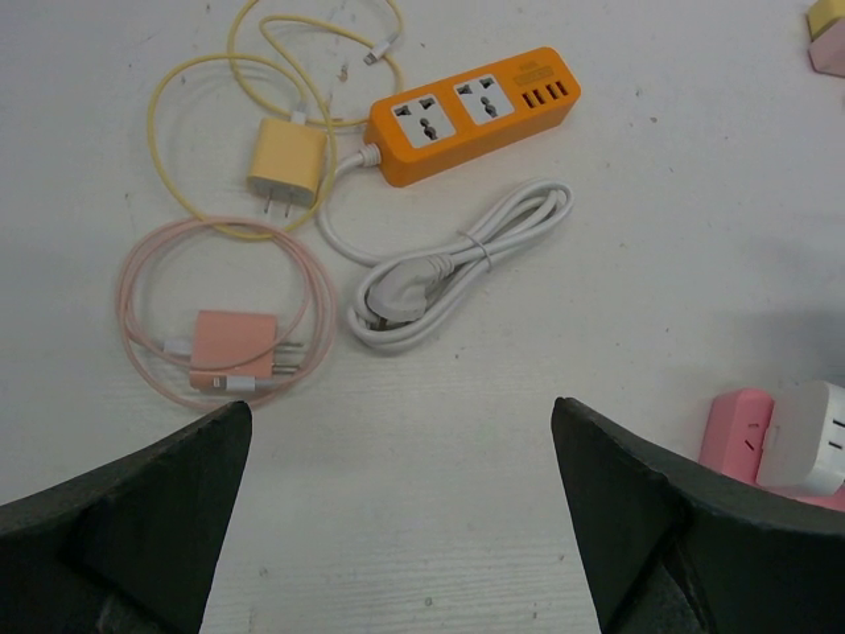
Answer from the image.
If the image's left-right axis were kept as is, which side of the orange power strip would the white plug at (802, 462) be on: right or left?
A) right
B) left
A
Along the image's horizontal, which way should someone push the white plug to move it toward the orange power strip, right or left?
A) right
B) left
B
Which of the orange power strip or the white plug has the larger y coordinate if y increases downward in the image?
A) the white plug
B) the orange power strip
A
